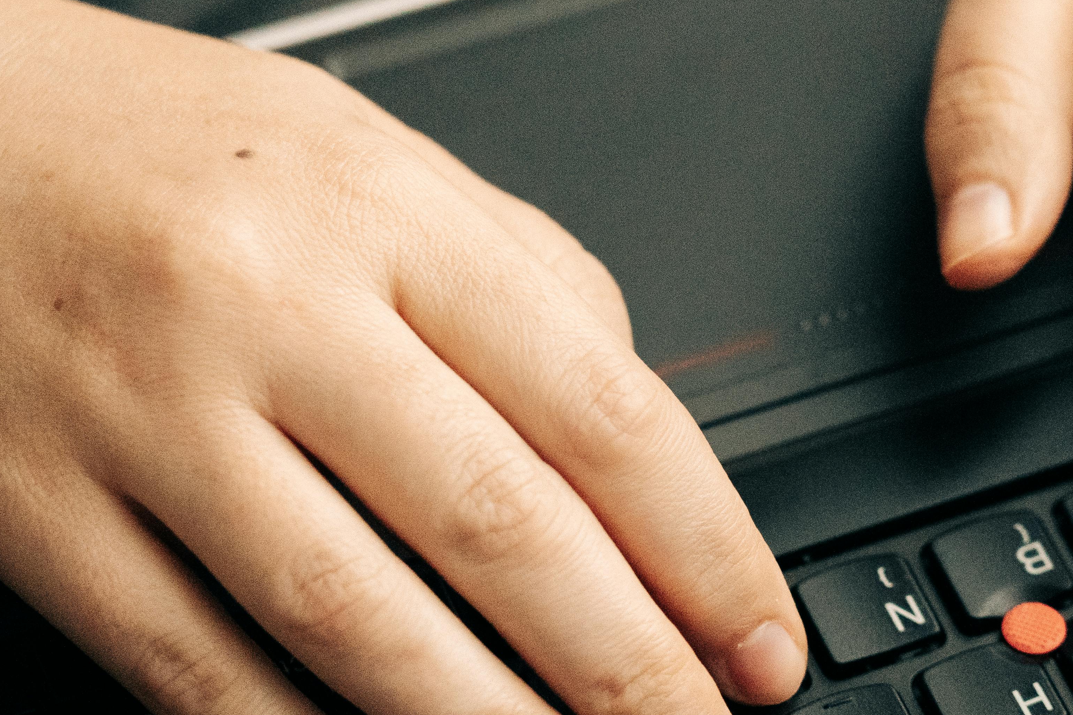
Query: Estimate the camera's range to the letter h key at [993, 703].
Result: 26.1cm
